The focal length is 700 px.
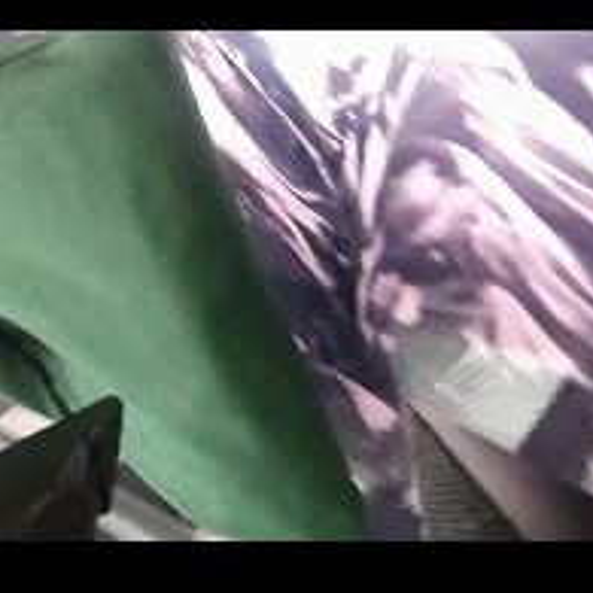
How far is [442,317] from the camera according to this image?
184 mm

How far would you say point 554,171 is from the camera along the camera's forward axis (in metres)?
0.142

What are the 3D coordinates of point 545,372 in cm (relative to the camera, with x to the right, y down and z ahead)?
(6.0, 1.8, 17.2)

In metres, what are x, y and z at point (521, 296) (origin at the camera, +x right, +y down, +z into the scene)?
(0.051, 0.000, 0.164)

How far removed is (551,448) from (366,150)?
9.1 centimetres

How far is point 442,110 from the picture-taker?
15.0 centimetres

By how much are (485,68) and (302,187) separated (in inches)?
2.46

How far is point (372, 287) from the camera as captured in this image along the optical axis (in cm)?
19.5

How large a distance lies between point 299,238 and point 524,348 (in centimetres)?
6.9

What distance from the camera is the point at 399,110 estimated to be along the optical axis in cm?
15.6

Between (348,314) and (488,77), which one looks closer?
(488,77)

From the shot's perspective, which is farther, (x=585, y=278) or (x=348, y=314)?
(x=348, y=314)

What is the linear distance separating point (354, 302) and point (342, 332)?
16 millimetres

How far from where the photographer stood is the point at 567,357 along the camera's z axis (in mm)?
165

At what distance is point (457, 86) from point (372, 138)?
0.083ft

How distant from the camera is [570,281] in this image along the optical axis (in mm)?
153

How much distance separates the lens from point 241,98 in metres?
0.184

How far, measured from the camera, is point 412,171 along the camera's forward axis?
0.163 m

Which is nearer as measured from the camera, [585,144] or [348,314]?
[585,144]

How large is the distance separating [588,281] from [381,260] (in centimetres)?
5.3

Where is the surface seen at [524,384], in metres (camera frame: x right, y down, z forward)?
(0.057, 0.022, 0.179)
